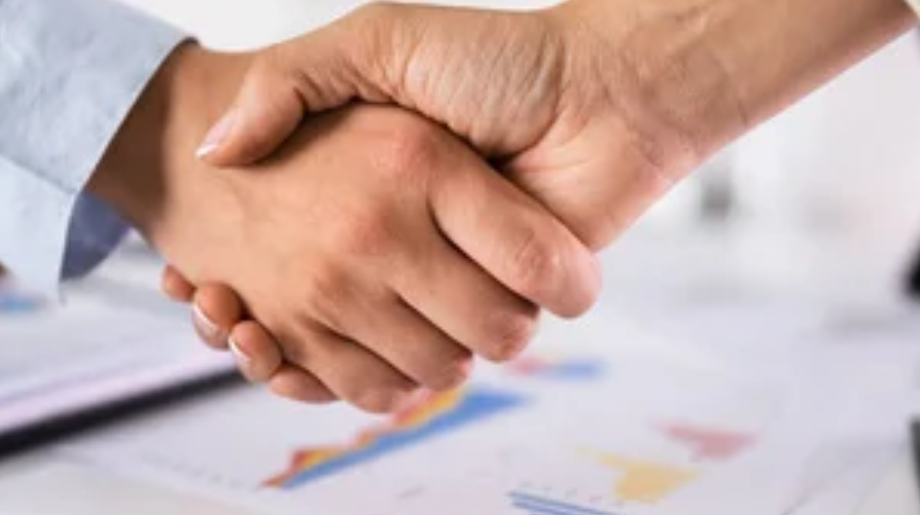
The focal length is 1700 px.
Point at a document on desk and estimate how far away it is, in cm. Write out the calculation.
Pixel: (520, 454)
Endpoints: (75, 454), (872, 405)
Span in the image = √((872 − 75)² + (454 − 405)²) = 799 px
Physical span ≈ 25.9 cm
Distance = focal length × physical span ÷ span in the image = 1700 × 25.9 ÷ 799 = 55.1 cm
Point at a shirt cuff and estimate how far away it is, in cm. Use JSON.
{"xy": [10, 115], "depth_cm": 55.7}
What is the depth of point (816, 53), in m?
0.535
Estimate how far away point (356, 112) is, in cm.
57.5
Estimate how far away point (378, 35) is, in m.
0.566
